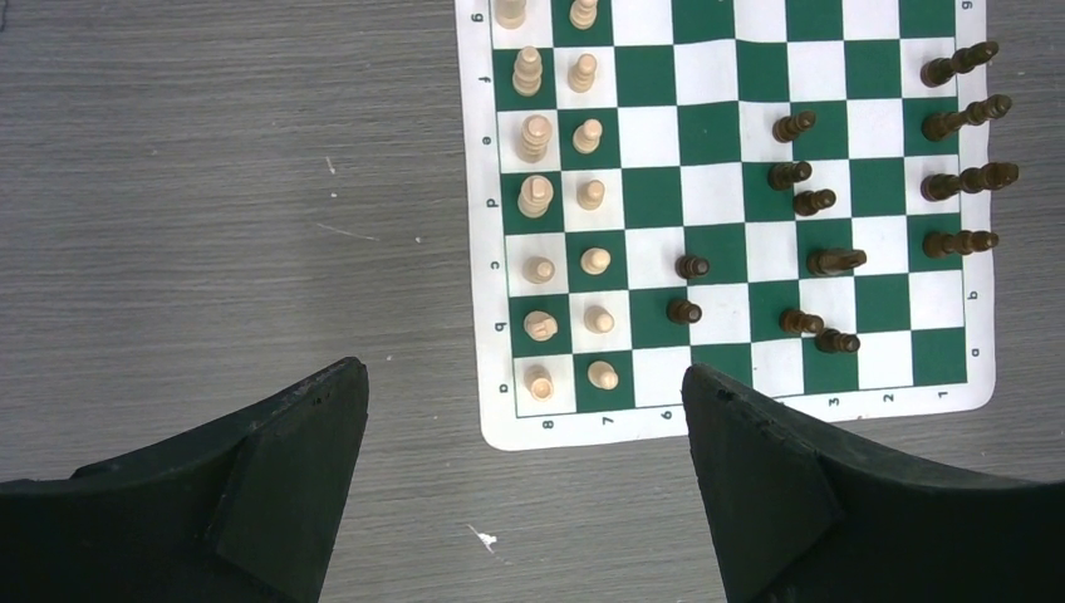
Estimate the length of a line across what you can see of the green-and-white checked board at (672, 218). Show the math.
Real span ≈ 33.4 cm
Endpoints: (470, 225), (989, 209)
Span in the image = √((989 − 470)² + (225 − 209)²) = 519 px
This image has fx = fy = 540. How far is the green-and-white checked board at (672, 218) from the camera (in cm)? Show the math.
Distance = focal length × real span ÷ span in the image = 540 × 33.4 ÷ 519 = 34.8 cm
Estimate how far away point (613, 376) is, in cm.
31.3
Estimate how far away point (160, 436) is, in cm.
32.0
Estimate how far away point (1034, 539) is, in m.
0.049
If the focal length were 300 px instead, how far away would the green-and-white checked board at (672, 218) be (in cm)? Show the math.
Distance = focal length × real span ÷ span in the image = 300 × 33.4 ÷ 519 = 19.3 cm
